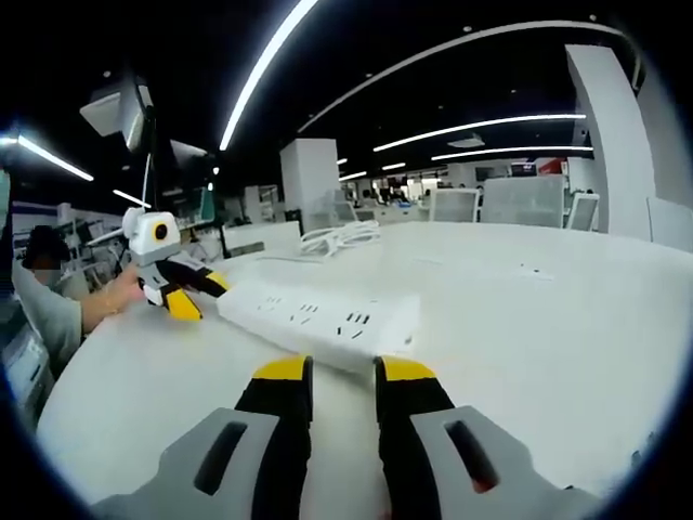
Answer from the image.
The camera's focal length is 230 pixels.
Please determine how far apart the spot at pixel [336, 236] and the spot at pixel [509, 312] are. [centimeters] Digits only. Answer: 42.1
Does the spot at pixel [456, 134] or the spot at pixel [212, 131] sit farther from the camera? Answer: spot at pixel [456, 134]
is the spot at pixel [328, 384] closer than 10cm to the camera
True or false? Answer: False
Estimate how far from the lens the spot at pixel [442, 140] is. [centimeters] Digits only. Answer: 421.4
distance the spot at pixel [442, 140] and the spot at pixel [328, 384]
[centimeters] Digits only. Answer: 532.6
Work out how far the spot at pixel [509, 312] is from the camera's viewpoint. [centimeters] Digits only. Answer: 17.4
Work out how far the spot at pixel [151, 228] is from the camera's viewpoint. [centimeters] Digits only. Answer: 22.5
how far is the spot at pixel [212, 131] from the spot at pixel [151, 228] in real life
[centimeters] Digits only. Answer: 452.6
